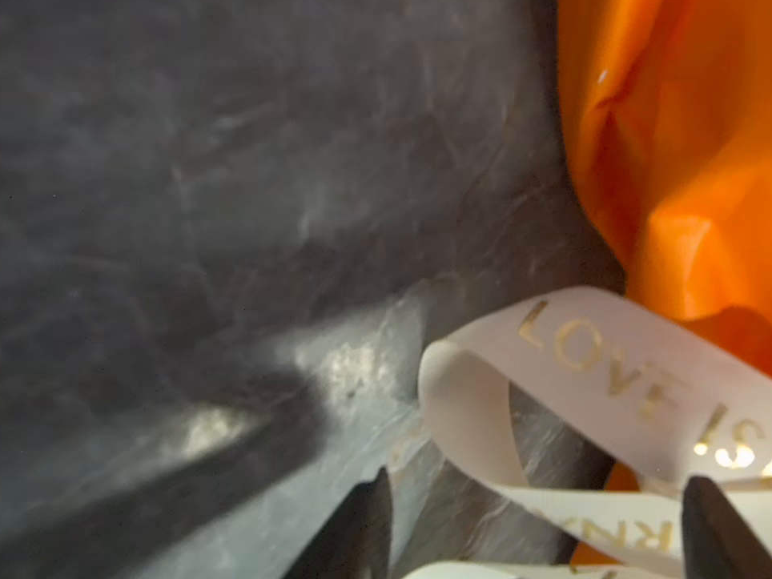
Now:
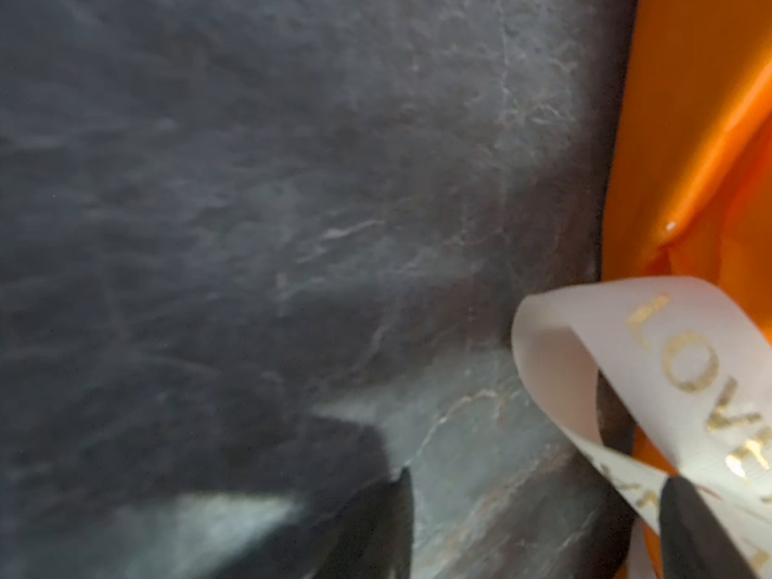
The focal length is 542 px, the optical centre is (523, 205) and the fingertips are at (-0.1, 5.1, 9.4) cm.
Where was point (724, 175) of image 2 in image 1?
[656, 7]
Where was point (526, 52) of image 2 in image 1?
out of view
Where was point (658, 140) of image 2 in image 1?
out of view
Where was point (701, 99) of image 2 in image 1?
out of view
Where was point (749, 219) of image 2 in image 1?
[683, 52]
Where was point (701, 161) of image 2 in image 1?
out of view
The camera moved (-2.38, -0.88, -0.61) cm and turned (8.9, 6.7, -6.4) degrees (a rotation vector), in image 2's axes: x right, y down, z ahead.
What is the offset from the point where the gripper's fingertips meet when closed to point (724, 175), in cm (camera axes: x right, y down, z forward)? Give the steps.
Match in image 1: (656, 7)
Lens distortion: small
Corrected for the turn = (656, 7) rotated by (-8.9, -6.7, 6.4) degrees = (602, 113)
Disparity in x = 602 - 724 = -122 px
Pixels from centre = 602 - 523 = 79 px
Depth = (focal length · move right - pixels from centre · move ahead) / disparity = (542 · (-2.38) - 79 · (-0.61)) / (-122) = (-1289.96 - (-48.19)) / (-122) = -1241.77 / (-122) = 10.2 cm
Right of the camera = (x - centre x) · depth / focal length = (724 - 523) · 10.2 / 542 = 3.8 cm
Down from the camera = (y - centre y) · depth / focal length = (175 - 205) · 10.2 / 542 = -0.6 cm
From the fingertips = (right, down, depth) - fingertips = (3.8, -0.6, 10.2) - (-0.1, 5.1, 9.4) = (3.9, -5.7, 0.8) cm
Is that point where the fingertips would close? no
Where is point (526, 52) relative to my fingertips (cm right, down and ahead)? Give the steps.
Match in image 1: out of view, so can't triangulate
Estimated depth ≈ 10.4 cm
Right of the camera = (x - centre x) · depth / focal length = (526 - 523) · 10.4 / 542 = 0.1 cm
Down from the camera = (y - centre y) · depth / focal length = (52 - 205) · 10.4 / 542 = -2.9 cm
From the fingertips = (right, down, depth) - fingertips = (0.1, -2.9, 10.4) - (-0.1, 5.1, 9.4) = (0.2, -8.0, 1.0) cm
Is that point where the fingertips would close? no
